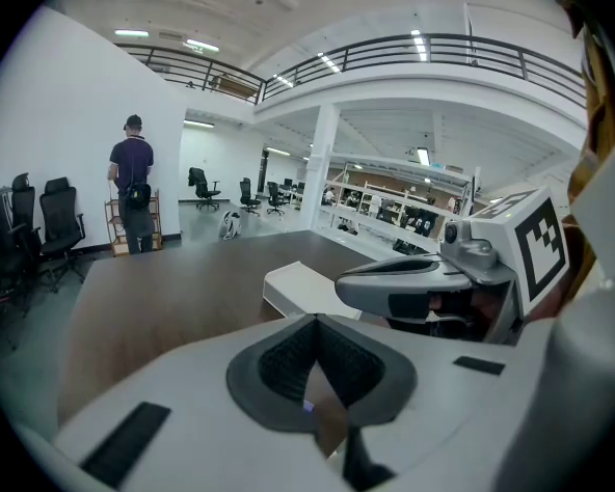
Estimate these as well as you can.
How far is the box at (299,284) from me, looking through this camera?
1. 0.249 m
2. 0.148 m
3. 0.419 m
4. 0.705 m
3
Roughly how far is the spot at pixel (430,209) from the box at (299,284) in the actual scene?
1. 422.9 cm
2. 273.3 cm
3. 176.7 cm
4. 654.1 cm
3
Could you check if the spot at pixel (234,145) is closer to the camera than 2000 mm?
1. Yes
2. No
2
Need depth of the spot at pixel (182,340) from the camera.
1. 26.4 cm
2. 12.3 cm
1
